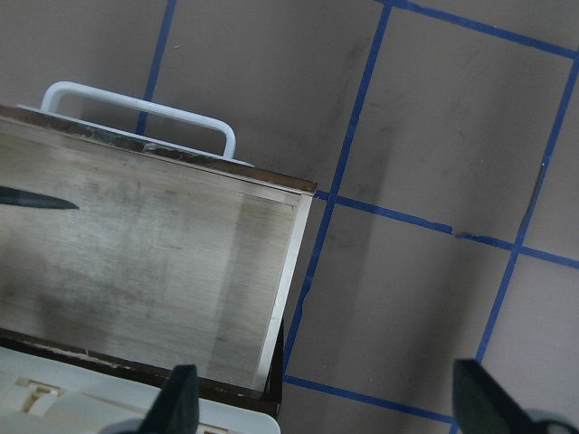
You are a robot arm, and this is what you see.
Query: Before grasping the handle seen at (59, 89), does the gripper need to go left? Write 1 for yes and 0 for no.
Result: 1
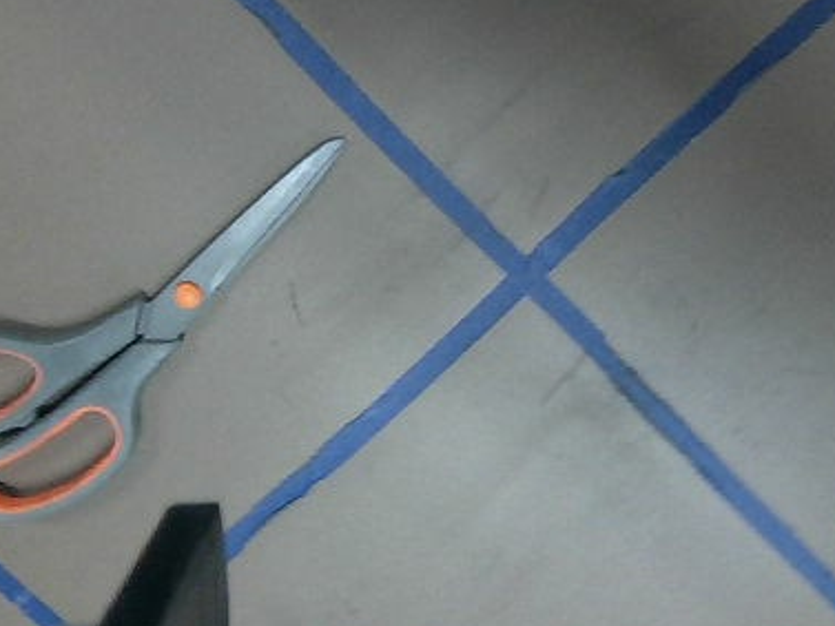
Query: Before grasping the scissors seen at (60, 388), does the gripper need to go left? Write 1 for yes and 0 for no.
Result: 1
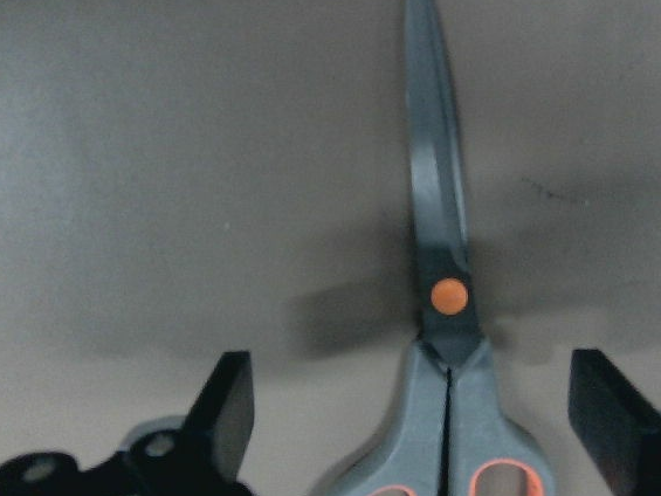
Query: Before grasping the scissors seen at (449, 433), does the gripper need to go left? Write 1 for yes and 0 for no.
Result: 0
